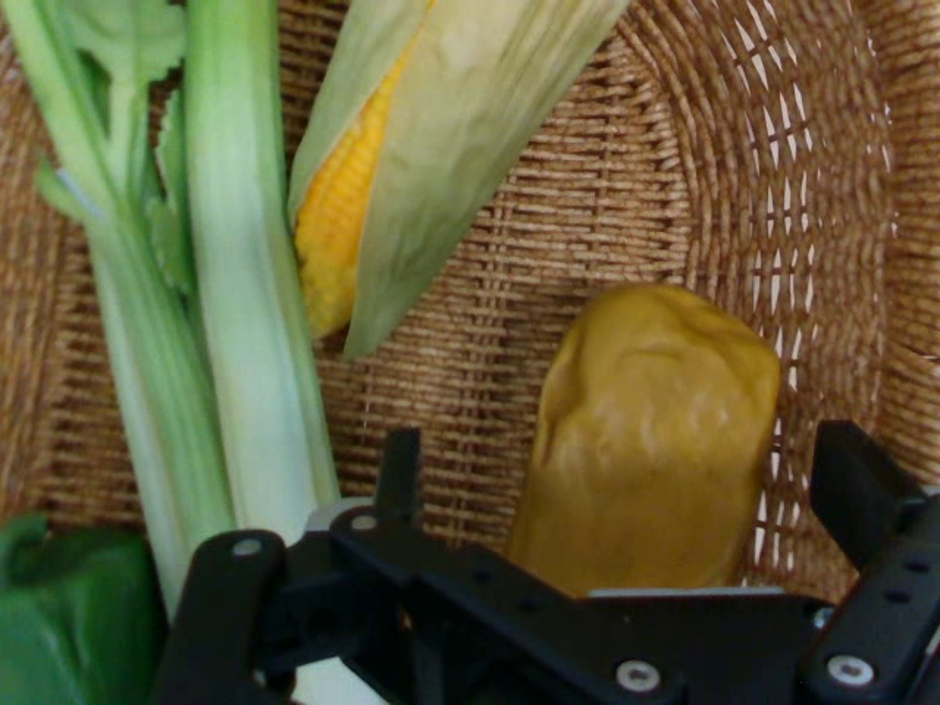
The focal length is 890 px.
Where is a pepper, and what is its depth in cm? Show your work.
Pixel: (641, 492)
Edges: (538, 422), (761, 471)
Size in the image = sqrt((761 - 538)^2 + (471 - 422)^2) = 228 px
Physical size: about 4.9 cm
Depth = focal length * physical size / size in the image = 890 * 4.9 / 228 = 19.1 cm
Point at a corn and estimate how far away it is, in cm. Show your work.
Pixel: (438, 88)
Edges: (329, 67), (496, 186)
Size in the image = sqrt((496 - 329)^2 + (186 - 67)^2) = 205 px
Physical size: about 4.5 cm
Depth = focal length * physical size / size in the image = 890 * 4.5 / 205 = 19.5 cm
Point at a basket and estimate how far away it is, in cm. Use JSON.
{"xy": [739, 153], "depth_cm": 24.1}
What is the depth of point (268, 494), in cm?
20.7
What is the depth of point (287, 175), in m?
0.219
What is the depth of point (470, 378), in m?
0.248
